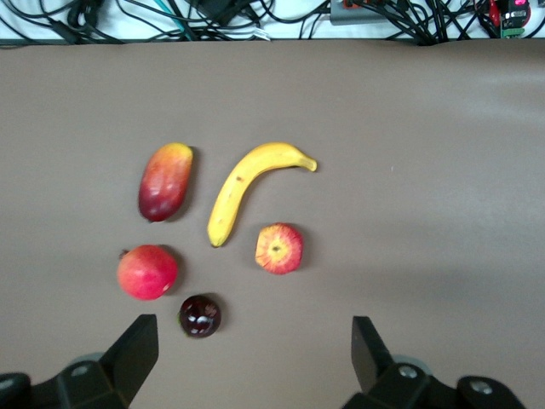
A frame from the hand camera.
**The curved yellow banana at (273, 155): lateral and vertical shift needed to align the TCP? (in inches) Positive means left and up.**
[-0.3, +4.3]

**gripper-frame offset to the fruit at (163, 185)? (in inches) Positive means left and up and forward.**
[+5.8, +2.7, +12.0]

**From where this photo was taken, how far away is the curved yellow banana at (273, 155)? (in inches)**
18.3

